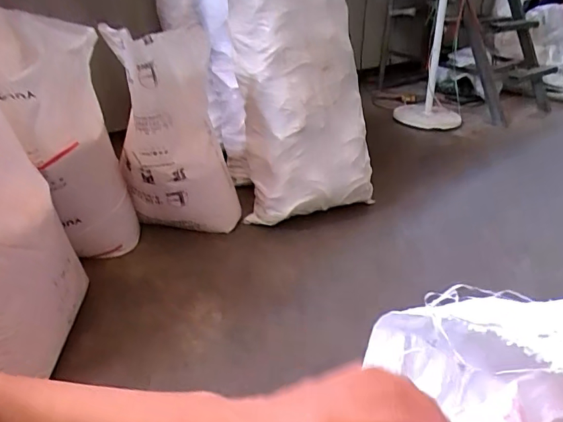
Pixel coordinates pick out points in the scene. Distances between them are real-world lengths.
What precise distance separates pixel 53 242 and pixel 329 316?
890 millimetres

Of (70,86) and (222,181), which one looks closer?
(70,86)

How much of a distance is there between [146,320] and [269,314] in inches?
16.94

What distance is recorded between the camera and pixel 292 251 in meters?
1.61

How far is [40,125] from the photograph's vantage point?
1.28 m

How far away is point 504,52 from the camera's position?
2.12m

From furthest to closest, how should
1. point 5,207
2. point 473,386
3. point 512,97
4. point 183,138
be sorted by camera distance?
point 512,97
point 183,138
point 5,207
point 473,386

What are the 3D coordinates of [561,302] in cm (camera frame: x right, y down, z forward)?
(25.8, 8.4, 43.8)

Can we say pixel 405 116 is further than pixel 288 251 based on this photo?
Yes

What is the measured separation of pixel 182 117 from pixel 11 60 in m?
0.47

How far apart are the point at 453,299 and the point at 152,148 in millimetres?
1049

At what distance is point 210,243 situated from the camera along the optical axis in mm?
1624

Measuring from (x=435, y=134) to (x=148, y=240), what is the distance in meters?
1.28

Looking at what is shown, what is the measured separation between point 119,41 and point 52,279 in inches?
27.47

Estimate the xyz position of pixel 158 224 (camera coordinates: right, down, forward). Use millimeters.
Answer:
(-408, 44, 1586)

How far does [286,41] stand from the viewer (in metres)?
1.36

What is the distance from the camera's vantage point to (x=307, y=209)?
1.49 m

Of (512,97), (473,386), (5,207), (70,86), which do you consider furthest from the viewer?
(512,97)

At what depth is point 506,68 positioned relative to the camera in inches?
78.41

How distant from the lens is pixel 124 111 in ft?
5.52

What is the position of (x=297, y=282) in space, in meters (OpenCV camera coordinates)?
(0.053, 0.241, 1.604)

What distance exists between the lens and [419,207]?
1.62m

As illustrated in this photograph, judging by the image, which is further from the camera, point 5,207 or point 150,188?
point 150,188
